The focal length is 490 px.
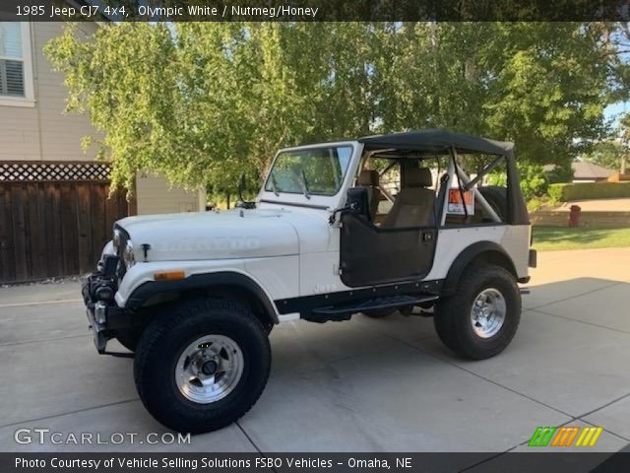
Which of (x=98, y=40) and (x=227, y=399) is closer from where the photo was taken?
(x=227, y=399)

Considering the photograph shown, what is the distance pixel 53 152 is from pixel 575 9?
11.5m

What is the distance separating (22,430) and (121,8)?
6770 mm

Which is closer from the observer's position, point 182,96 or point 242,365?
point 242,365

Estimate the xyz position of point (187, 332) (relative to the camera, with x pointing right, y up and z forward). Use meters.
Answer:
(-0.83, -0.62, 3.20)

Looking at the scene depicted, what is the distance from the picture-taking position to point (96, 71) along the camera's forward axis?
25.9ft

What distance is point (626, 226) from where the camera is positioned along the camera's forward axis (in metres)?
17.1

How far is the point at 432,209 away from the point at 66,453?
11.3ft

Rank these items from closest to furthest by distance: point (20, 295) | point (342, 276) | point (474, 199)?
1. point (342, 276)
2. point (474, 199)
3. point (20, 295)

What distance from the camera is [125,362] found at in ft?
15.3

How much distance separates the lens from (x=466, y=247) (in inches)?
179

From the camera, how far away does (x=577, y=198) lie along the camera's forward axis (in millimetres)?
35594

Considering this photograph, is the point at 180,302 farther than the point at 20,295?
No

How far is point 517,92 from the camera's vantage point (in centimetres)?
1138

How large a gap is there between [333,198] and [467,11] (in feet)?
27.6

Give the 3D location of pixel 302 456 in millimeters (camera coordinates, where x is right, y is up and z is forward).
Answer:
(-76, -1363, 3064)

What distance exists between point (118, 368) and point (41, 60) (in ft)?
25.0

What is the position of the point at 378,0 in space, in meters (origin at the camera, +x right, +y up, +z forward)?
(1.16, 4.30, 9.02)

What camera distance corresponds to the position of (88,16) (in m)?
8.35

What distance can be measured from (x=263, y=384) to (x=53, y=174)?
687 centimetres

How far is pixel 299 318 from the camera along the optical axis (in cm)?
380

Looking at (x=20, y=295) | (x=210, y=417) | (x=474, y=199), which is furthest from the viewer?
(x=20, y=295)

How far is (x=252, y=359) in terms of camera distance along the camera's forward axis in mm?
3404
